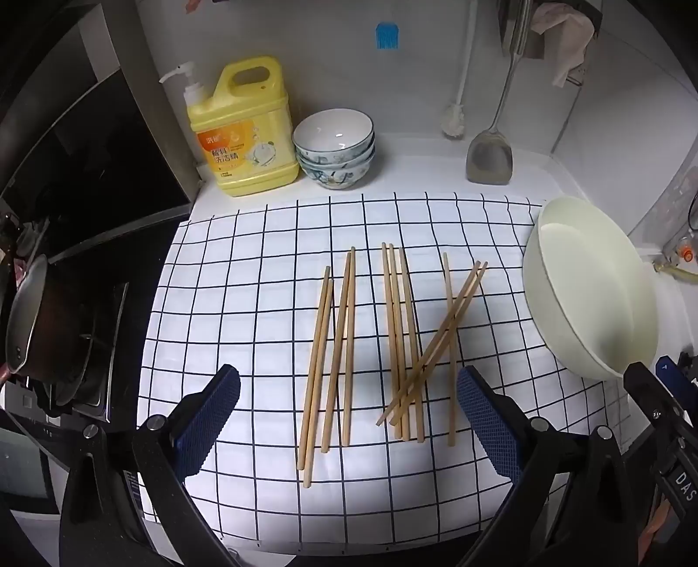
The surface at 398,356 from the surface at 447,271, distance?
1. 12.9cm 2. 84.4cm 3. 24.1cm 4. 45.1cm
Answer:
1. 12.9cm
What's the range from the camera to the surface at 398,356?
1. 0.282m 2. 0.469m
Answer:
1. 0.282m
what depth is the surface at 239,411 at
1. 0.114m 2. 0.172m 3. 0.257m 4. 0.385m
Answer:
3. 0.257m
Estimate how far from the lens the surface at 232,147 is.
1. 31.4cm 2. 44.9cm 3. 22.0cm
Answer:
1. 31.4cm
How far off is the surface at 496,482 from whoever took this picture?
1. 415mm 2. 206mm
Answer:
2. 206mm
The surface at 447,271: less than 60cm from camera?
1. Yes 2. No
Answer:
1. Yes
